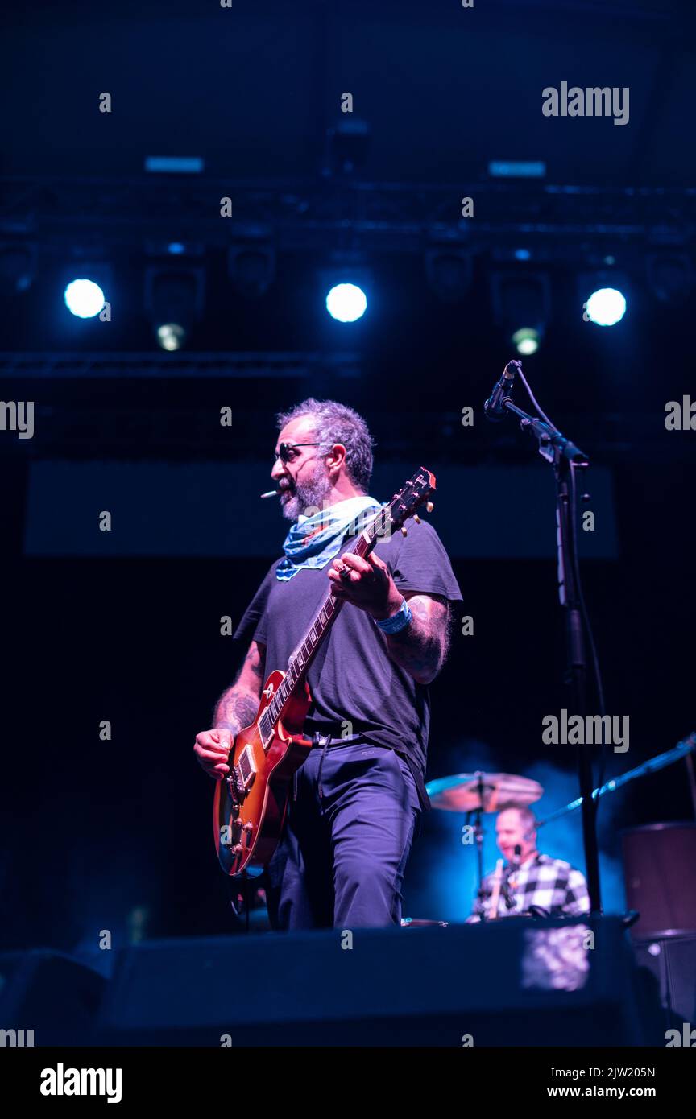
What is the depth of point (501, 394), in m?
3.061
